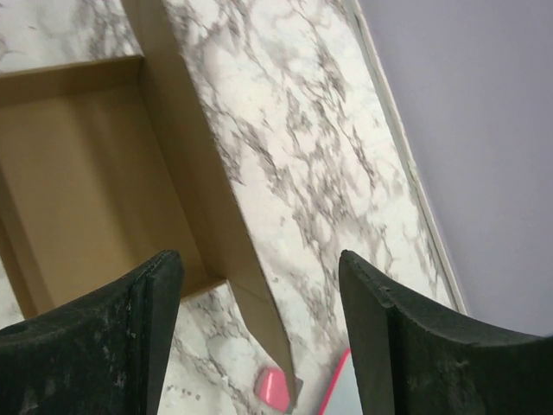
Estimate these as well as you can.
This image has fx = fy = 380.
Relative to my fingers, the box @ x=85, y=138 is on my left.
Looking down the gripper's axis, the fingertips are behind the box @ x=85, y=138 by 0.248 m.
In the gripper's forward direction, the gap from the tips to the pink eraser @ x=271, y=389 measures 0.042 m.
